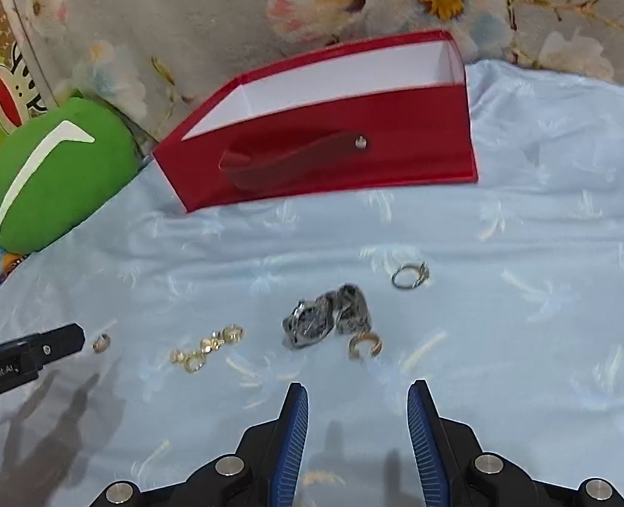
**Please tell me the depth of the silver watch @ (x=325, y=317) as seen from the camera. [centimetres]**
It's 21.4 cm away.

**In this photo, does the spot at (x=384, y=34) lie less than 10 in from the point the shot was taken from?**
no

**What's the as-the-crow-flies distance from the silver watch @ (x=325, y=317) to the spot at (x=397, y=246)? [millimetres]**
My estimate is 76 mm.

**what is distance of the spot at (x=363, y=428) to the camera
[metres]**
It's roughly 0.157 m from the lens.

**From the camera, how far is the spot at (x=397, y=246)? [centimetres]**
I'd say 25.2 cm.

